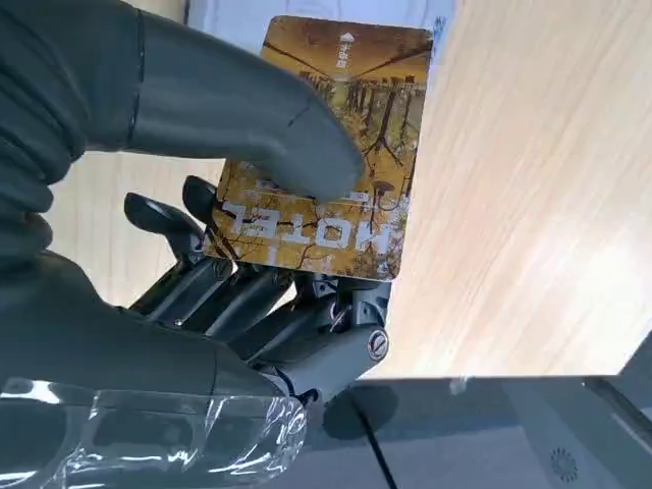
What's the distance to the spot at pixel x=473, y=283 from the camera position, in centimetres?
35.0 centimetres
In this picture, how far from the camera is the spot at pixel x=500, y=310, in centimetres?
37.9 centimetres
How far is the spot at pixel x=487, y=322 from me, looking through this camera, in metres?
0.384 metres
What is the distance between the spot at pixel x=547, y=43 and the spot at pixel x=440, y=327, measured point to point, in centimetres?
22.5 centimetres
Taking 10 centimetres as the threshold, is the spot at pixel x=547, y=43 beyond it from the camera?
yes
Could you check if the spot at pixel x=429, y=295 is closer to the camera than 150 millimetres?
no
